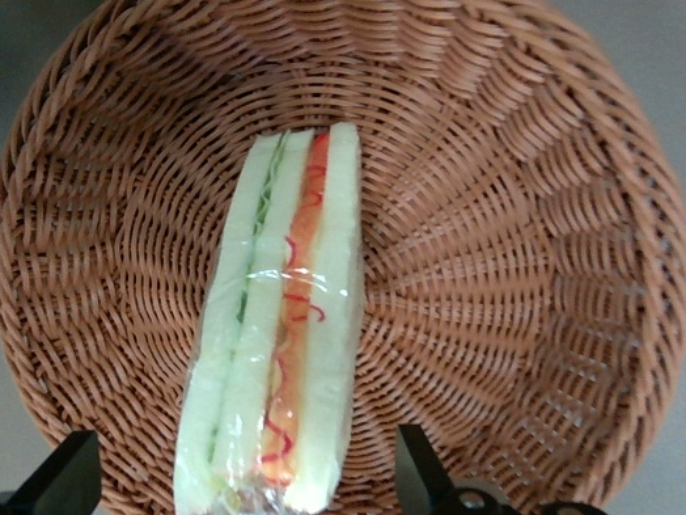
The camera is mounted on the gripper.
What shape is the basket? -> The basket is round.
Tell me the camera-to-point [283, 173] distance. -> From where the picture was taken, point [283, 173] is about 0.205 m away.
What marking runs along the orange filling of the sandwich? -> A red squiggly line
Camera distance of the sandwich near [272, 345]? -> The sandwich near [272, 345] has a depth from the camera of 0.164 m.
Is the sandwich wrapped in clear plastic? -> Yes, it is.
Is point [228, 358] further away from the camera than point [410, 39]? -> nope
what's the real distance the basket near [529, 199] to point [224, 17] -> The estimated distance from point [224, 17] to the basket near [529, 199] is 0.152 m.
